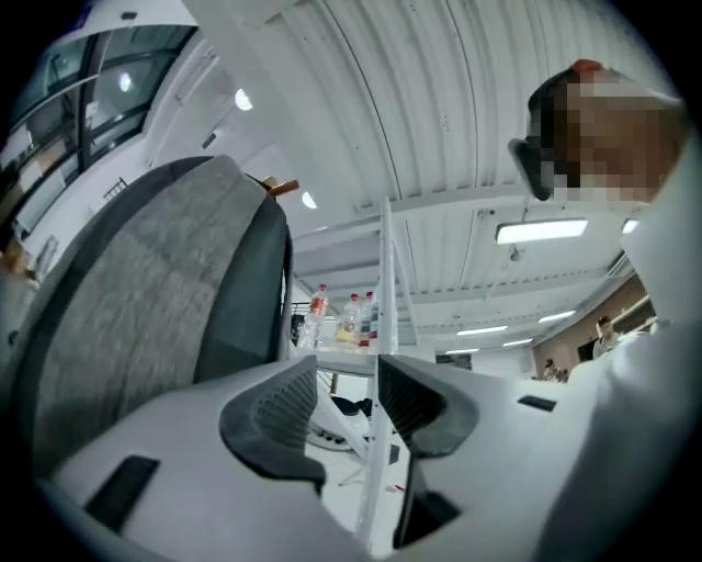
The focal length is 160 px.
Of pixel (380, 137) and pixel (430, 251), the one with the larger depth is pixel (430, 251).
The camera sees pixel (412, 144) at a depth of 1034 millimeters.
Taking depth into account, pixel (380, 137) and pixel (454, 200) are 827 millimeters apart.
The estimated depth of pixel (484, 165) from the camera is 1035 millimeters.
